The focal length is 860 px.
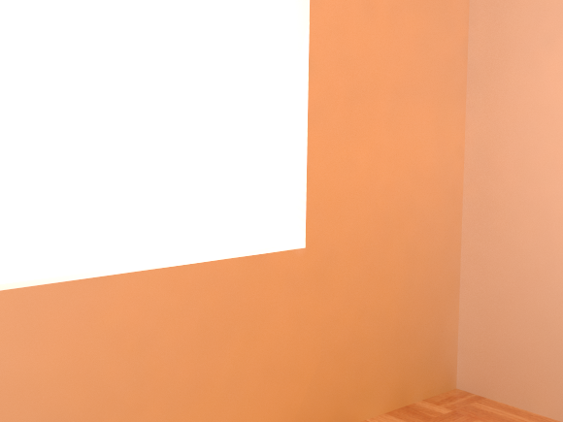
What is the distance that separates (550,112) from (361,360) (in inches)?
59.9

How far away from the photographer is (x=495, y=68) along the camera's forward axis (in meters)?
4.36

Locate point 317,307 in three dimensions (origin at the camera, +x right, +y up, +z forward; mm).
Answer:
(168, -438, 3951)

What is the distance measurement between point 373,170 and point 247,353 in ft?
3.50

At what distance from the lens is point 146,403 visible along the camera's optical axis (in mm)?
3393

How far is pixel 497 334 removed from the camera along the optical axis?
448cm

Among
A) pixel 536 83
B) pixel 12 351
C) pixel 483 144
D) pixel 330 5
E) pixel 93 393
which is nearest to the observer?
pixel 12 351

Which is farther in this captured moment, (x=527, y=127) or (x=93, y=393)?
(x=527, y=127)

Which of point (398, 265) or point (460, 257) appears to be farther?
point (460, 257)

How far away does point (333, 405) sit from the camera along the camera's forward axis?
161 inches

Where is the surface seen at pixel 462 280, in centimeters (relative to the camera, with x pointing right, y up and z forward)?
(98, -38, 463)

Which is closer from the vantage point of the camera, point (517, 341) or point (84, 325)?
point (84, 325)

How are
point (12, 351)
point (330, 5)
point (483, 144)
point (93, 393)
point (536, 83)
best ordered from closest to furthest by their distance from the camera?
point (12, 351), point (93, 393), point (330, 5), point (536, 83), point (483, 144)

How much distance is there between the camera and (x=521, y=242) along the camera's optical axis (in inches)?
170

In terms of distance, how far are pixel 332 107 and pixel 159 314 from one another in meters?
1.22

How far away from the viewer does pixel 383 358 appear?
429 centimetres

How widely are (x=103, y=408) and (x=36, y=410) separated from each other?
0.27 meters

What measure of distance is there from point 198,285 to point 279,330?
50 cm

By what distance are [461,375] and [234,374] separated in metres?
1.57

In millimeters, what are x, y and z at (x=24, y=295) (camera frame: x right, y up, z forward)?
(-880, -289, 3017)

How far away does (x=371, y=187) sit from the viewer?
13.5 feet

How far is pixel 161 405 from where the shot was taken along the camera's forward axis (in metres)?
3.44

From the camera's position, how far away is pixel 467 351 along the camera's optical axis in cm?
464
